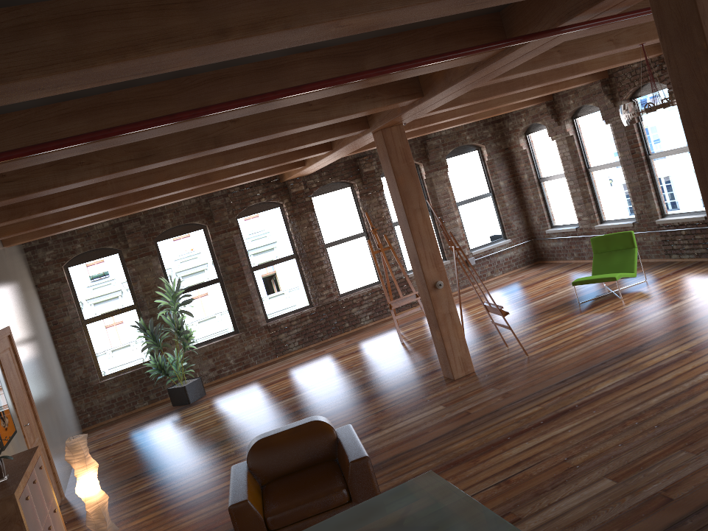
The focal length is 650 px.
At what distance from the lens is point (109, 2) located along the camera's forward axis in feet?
7.95

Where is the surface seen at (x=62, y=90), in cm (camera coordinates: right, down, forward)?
(-117, -70, 260)

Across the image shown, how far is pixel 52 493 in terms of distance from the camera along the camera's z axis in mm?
5297

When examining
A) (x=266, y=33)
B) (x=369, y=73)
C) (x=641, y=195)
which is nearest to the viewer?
(x=266, y=33)

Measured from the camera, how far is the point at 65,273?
10.9 metres

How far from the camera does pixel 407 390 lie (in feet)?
26.1

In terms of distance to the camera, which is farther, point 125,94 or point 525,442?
point 525,442

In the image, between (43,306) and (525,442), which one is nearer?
(525,442)

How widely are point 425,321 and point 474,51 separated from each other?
7.98 m

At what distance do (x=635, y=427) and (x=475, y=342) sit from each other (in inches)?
155

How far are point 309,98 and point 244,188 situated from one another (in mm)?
7597

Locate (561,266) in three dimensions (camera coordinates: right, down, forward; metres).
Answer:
(4.04, 0.03, 12.68)

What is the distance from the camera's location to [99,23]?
241 centimetres

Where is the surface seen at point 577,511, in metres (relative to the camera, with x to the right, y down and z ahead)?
(1.47, 1.61, 4.36)

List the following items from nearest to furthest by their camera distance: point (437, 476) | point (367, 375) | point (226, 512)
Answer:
1. point (437, 476)
2. point (226, 512)
3. point (367, 375)

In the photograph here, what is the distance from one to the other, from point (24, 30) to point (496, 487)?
4306mm

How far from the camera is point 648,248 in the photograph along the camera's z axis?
10834 mm

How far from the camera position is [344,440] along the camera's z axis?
528cm

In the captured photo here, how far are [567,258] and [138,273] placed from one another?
26.6 feet

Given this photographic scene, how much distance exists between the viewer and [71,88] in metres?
2.60

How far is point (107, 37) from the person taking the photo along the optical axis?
7.94ft

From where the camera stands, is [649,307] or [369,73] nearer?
[369,73]

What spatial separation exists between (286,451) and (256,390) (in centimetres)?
497
